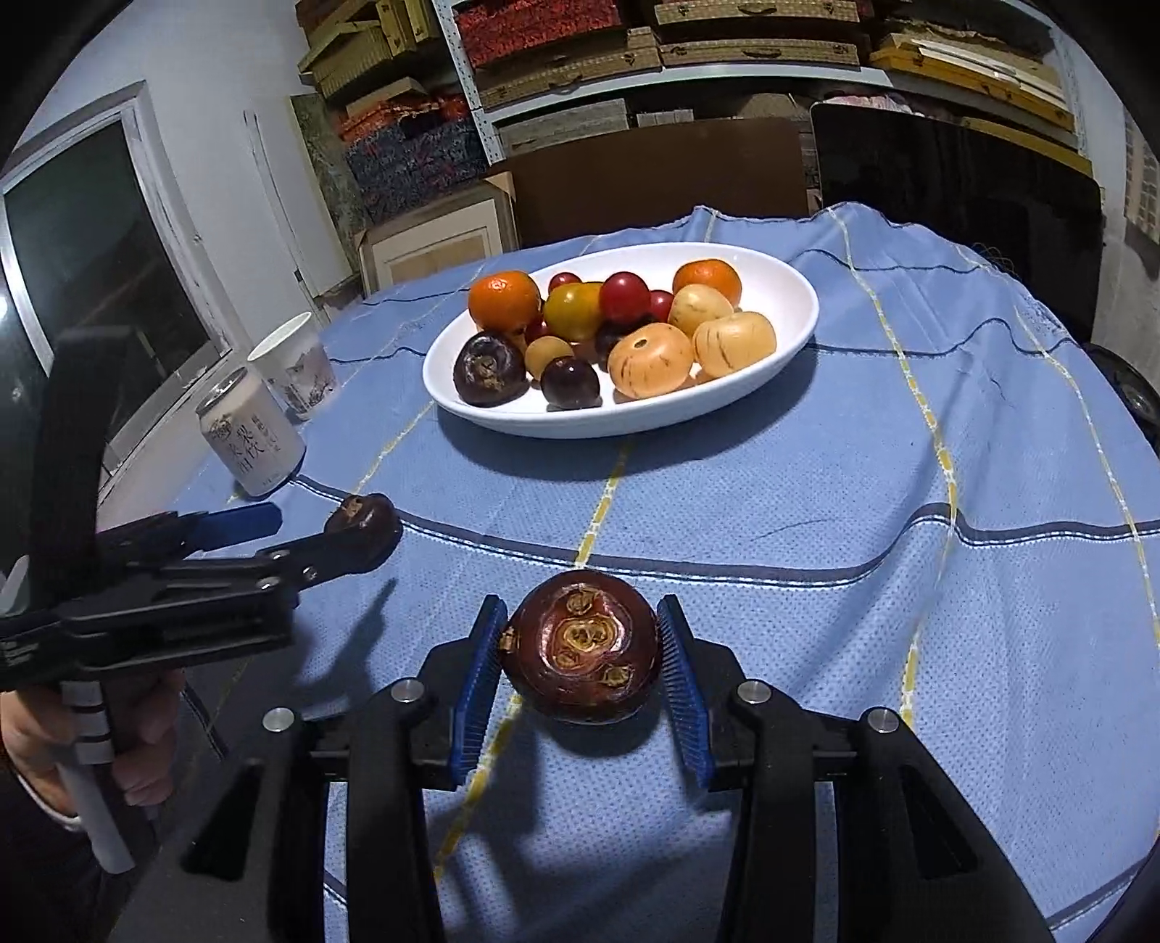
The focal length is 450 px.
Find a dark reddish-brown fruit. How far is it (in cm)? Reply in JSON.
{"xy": [581, 643], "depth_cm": 10.3}
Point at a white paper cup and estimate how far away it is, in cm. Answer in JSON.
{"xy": [291, 361], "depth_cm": 31.6}
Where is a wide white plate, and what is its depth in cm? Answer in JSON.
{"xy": [775, 289], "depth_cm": 25.9}
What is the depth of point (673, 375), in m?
0.206
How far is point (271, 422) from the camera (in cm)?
27.1
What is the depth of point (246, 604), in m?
0.097
